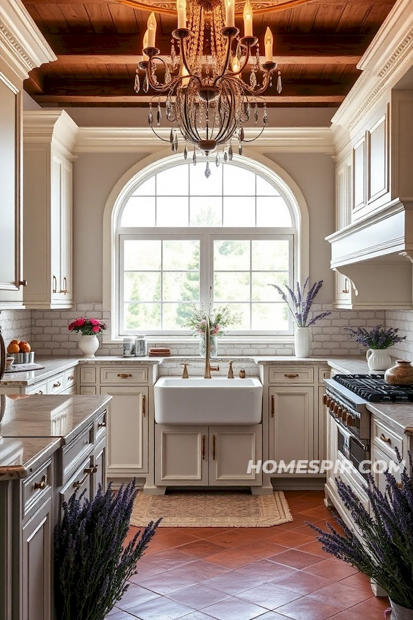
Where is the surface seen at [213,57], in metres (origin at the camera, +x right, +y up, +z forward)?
(0.03, 1.25, 3.07)

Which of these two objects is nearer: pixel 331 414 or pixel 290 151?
pixel 331 414

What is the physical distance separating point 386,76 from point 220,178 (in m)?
2.19

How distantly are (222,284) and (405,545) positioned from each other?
11.7 feet

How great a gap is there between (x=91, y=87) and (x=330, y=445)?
3378 millimetres

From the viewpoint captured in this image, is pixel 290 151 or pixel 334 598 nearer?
pixel 334 598

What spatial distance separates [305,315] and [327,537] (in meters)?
2.76

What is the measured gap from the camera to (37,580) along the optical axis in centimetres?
198

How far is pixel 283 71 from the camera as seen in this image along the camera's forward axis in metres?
4.93

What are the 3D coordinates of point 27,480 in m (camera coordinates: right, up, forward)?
(-0.55, -0.52, 1.91)

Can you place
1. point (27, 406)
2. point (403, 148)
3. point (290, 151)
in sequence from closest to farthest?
point (27, 406) < point (403, 148) < point (290, 151)

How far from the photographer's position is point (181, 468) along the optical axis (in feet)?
15.6

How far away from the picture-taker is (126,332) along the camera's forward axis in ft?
18.2

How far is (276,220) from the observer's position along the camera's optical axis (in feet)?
18.2

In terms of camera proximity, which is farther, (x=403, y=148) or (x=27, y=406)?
(x=403, y=148)

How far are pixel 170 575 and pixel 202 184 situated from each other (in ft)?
11.1

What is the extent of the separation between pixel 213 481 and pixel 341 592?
172 centimetres

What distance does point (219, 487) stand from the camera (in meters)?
4.84

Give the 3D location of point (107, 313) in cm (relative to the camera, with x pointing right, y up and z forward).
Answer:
(-86, -3, 537)

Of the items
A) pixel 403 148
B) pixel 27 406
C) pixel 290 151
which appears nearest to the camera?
pixel 27 406

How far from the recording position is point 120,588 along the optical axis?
7.52 ft

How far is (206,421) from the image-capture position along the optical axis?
464 centimetres

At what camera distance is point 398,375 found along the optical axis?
345cm
